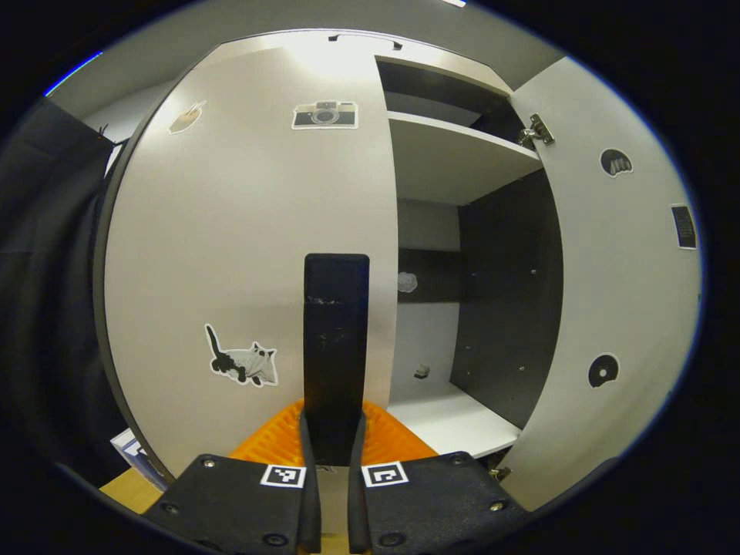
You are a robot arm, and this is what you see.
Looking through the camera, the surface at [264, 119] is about 16.7 centimetres away.
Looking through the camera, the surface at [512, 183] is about 33.8 centimetres away.
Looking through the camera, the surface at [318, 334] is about 10.8 centimetres away.
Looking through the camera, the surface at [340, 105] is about 18.1 centimetres away.
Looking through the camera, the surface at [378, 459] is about 7.5 centimetres away.
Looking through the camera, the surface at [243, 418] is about 14.7 centimetres away.
